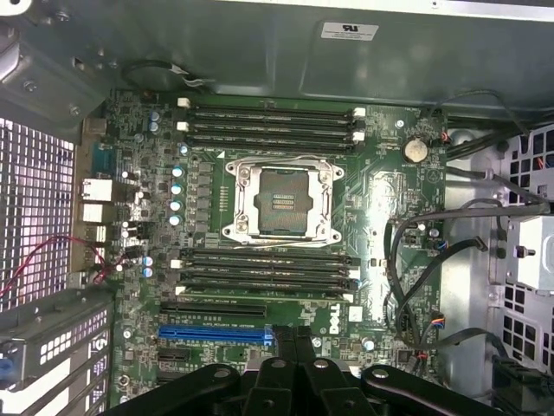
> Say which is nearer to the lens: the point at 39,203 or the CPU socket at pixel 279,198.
Weighing the point at 39,203 against the CPU socket at pixel 279,198 for camera distance, the nearer is the point at 39,203.
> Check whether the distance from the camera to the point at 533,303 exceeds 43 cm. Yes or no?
no
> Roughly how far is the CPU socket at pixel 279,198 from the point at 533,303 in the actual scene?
The 3D distance between the CPU socket at pixel 279,198 and the point at 533,303 comes to 22.9 cm.
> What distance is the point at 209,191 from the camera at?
The point at 209,191 appears at a camera distance of 29.7 cm.
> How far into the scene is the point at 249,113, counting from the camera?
The picture puts the point at 249,113 at a depth of 29.9 cm.
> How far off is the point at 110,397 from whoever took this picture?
The point at 110,397 appears at a camera distance of 29.6 cm.
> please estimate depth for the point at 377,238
The distance between the camera and the point at 377,238 comes out to 30.1 cm.
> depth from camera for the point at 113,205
From the lens, the point at 113,205 is about 29.2 cm away.
